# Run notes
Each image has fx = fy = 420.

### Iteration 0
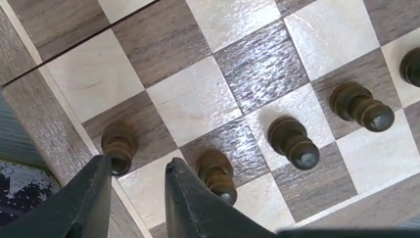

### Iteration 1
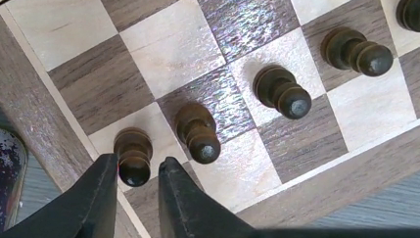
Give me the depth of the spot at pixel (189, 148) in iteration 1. 14.6 cm
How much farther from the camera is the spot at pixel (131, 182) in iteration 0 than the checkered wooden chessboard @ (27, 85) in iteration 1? 3.3 cm
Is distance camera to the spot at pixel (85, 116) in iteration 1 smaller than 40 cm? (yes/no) Yes
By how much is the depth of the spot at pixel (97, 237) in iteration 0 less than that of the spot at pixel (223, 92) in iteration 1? 6.3 cm
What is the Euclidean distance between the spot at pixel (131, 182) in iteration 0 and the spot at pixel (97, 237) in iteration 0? 8.0 cm
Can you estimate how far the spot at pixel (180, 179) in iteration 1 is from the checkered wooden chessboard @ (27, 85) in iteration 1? 7.6 cm
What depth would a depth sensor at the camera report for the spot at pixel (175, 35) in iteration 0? 16.7 cm
